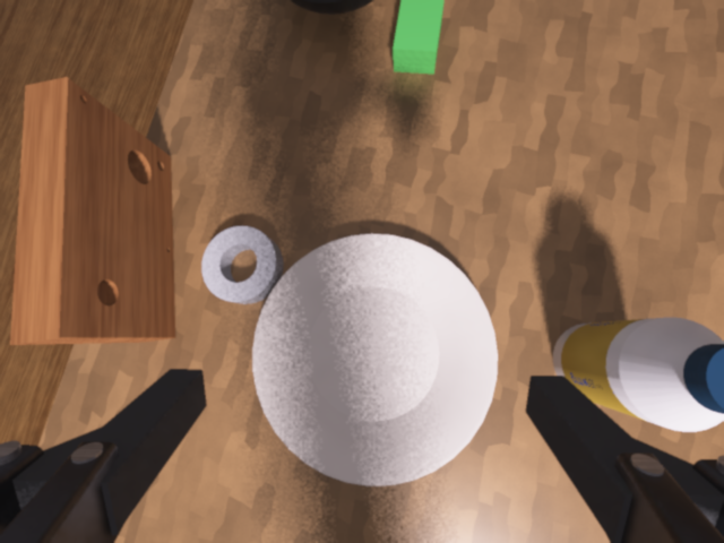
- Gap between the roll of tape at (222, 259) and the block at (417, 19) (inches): 7.4 in
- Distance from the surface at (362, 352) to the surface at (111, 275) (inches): 7.4 in
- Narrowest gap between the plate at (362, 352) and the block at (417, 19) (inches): 6.2 in
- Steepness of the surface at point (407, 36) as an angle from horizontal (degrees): 0 deg
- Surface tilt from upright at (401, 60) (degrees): 0 deg
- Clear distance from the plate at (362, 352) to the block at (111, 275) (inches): 3.1 in
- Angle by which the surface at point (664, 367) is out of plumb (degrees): 32 deg
